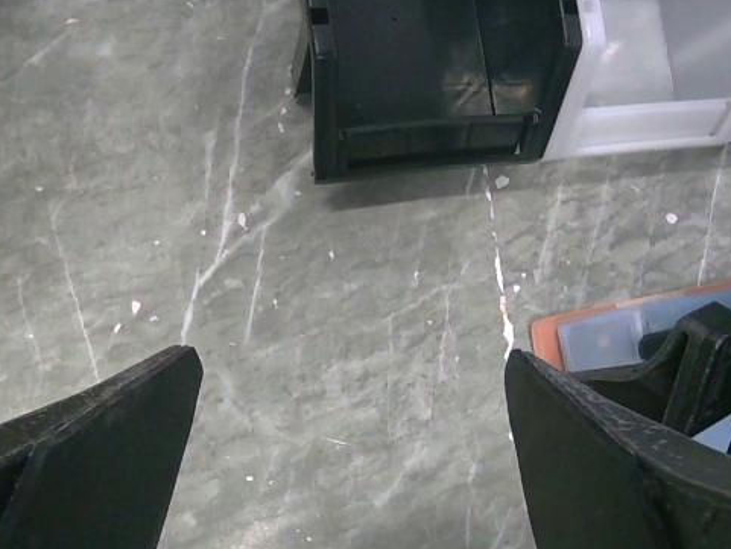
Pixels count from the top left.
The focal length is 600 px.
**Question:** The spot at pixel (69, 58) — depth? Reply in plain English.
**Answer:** It's roughly 29.3 cm from the lens.

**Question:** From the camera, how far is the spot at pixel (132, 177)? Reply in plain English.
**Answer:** It's about 29.5 cm away.

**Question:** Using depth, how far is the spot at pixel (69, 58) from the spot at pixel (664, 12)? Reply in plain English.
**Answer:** About 34.0 cm.

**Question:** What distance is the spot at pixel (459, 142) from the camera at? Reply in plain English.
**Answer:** 29.4 cm or so.

